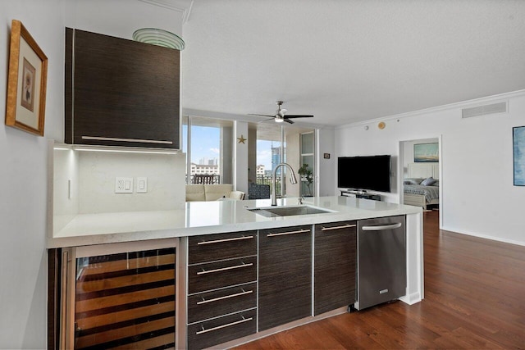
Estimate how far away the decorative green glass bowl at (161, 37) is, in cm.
179.7
